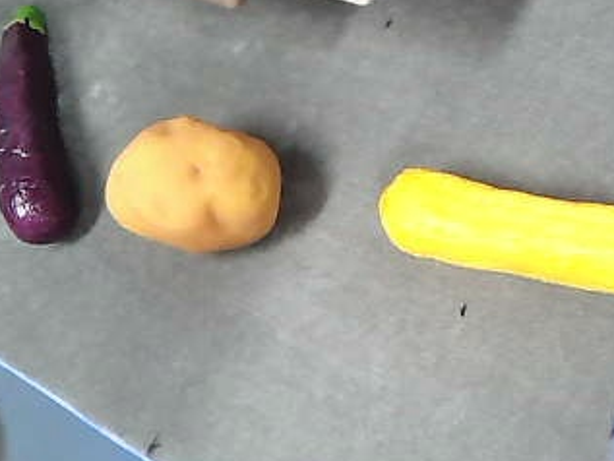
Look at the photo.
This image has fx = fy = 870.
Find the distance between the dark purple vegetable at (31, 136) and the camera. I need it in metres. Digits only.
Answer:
0.476
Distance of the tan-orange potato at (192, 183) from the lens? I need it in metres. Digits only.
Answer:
0.402
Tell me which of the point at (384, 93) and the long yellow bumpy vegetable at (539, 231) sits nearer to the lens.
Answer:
long yellow bumpy vegetable at (539, 231)
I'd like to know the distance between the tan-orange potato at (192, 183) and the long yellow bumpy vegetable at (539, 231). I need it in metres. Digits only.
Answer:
0.156
